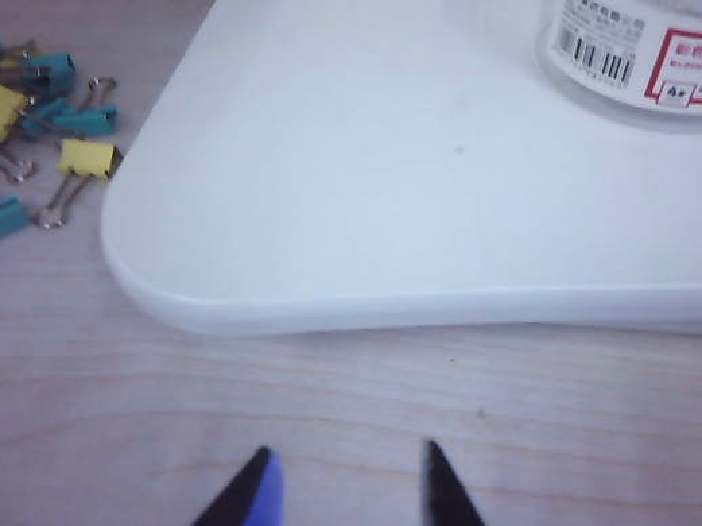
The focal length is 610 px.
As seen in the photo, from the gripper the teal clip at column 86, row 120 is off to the left.
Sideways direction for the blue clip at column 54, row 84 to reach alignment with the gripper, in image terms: right.
